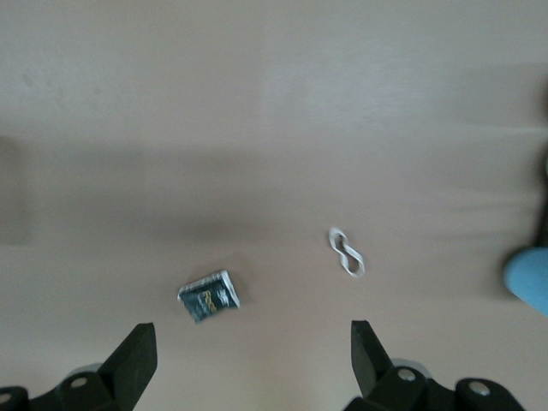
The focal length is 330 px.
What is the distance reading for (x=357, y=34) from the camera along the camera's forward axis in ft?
1.269

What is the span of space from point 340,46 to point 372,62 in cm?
4.3

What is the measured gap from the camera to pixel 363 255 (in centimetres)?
45.8

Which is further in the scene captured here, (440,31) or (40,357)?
(40,357)

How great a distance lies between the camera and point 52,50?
1.330ft

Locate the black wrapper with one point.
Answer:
[209, 297]

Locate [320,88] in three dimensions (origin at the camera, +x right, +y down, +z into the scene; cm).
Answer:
(5.4, -14.4, 40.4)

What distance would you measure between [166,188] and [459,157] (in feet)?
1.257

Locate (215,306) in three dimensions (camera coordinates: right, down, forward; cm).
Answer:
(-8.6, 14.1, 46.6)

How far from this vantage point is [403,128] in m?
0.412

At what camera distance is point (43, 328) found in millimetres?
511

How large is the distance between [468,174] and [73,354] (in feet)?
2.105

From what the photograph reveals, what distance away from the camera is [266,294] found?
0.480m

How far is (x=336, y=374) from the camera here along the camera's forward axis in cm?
51.0

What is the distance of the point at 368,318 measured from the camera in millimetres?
483

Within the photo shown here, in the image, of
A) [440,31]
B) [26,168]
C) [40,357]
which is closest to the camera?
[440,31]

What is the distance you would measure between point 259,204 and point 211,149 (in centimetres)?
9.6

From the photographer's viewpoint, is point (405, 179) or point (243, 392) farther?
point (243, 392)
